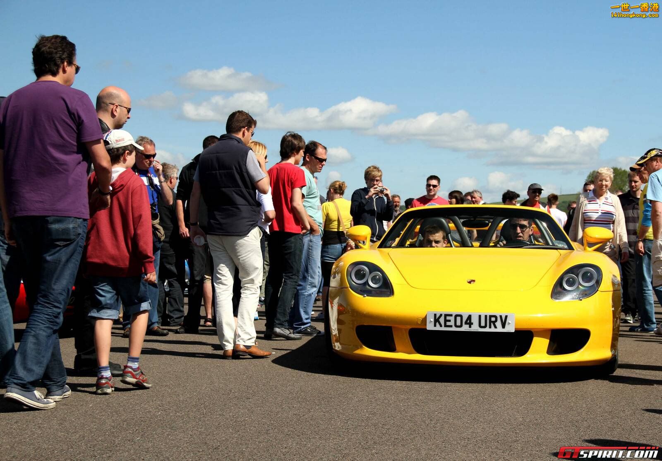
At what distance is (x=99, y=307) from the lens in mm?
4988

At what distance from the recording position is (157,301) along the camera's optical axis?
333 inches

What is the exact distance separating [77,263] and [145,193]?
0.76m

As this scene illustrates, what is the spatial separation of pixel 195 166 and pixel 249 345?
2.64m

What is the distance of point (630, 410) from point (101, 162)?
10.3 feet

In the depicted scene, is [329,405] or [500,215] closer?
[329,405]

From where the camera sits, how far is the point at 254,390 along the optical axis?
5.00 m

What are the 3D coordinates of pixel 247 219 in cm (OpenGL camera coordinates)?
(-64, 9, -641)

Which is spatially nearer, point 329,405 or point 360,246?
point 329,405

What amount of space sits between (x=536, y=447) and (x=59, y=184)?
2723 millimetres

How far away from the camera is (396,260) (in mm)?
5895

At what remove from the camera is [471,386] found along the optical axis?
5.20 metres

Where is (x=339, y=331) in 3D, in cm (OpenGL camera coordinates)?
(6, -68, -558)

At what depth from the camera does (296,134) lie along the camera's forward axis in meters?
8.04

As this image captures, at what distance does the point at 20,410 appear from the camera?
4320 mm

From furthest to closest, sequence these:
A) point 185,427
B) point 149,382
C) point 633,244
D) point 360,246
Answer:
point 633,244 → point 360,246 → point 149,382 → point 185,427

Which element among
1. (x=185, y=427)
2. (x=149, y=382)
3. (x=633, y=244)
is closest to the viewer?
(x=185, y=427)

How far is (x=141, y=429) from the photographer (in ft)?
12.9

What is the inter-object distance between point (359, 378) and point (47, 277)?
2129 millimetres

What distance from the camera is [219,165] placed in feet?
21.2

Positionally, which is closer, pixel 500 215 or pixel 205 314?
pixel 500 215

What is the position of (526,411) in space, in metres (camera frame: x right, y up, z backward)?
(1.04, -0.96, -4.43)

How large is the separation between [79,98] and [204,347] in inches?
129
